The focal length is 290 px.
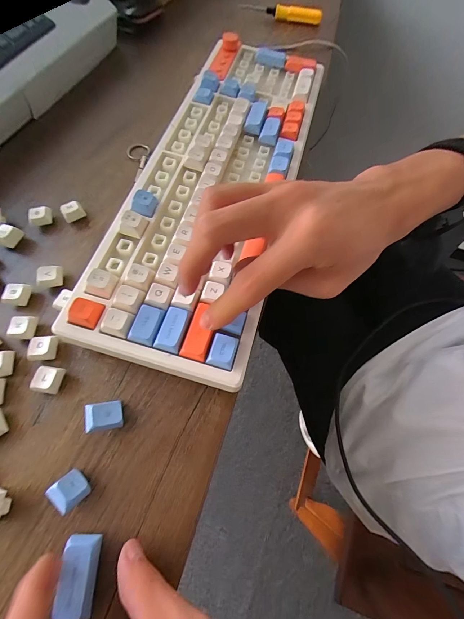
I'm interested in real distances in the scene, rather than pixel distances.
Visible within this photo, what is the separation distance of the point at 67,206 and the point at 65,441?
202 millimetres

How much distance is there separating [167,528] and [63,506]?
2.46 inches

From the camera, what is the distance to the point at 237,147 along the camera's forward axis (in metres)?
0.292

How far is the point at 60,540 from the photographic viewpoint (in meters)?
0.170

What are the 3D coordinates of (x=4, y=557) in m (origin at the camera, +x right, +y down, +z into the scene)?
(-0.134, 0.146, 0.168)

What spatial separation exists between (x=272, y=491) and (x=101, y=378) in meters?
0.807

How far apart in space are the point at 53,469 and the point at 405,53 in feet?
2.423

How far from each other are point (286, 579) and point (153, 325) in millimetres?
890

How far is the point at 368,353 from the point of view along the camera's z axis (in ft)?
1.294

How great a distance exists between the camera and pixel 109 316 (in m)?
0.194

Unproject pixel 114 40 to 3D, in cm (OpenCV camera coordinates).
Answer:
(-16.7, -38.1, 40.4)

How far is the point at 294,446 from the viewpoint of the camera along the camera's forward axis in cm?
87.1

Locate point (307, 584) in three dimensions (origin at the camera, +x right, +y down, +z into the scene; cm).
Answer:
(19.3, 70.9, 73.4)

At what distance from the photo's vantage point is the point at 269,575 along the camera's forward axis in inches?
28.87

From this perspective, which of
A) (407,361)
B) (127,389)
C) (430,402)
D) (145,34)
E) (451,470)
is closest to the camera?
(127,389)

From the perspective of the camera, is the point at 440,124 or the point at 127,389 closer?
the point at 127,389

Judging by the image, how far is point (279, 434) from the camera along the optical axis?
2.928 ft

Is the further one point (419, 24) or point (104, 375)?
point (419, 24)

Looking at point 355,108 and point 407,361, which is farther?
point 355,108

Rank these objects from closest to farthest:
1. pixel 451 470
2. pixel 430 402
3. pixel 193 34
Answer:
pixel 451 470 → pixel 430 402 → pixel 193 34

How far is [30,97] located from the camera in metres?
0.310

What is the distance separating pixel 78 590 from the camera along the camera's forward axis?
15.3cm

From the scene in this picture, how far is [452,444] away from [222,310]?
29.8cm
